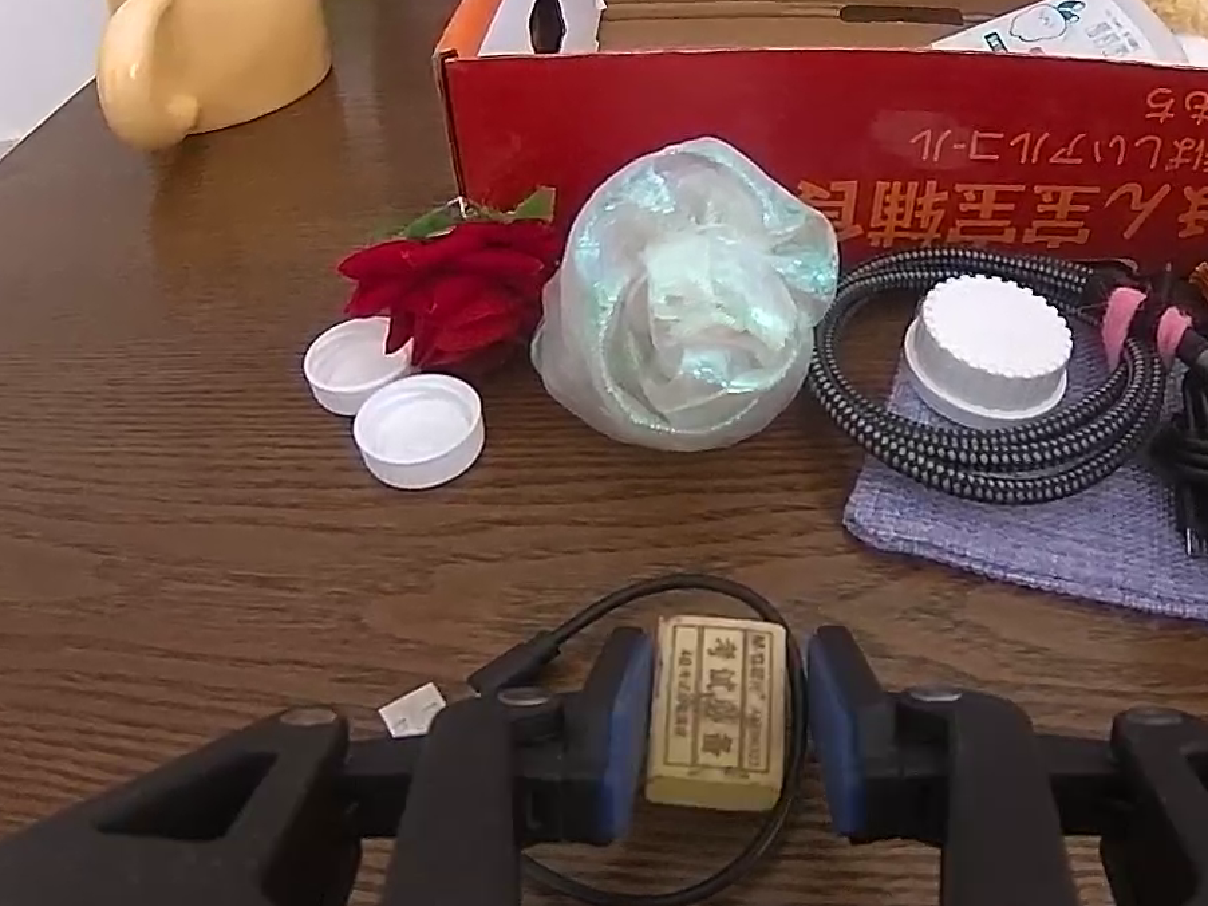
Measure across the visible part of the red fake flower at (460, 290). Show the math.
Real size ~ 3.2 cm
Edge pixels: (432, 232), (491, 354)
Apparent size = sqrt((491 - 432)**2 + (354 - 232)**2) = 136 px
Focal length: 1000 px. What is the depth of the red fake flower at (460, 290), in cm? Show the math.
Depth = focal length * real size / apparent size = 1000 * 3.2 / 136 = 23.5 cm
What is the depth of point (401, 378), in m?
0.23
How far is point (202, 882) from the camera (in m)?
0.06
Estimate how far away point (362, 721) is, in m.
0.17
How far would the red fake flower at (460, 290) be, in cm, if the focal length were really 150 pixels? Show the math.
Depth = focal length * real size / apparent size = 150 * 3.2 / 136 = 3.5 cm
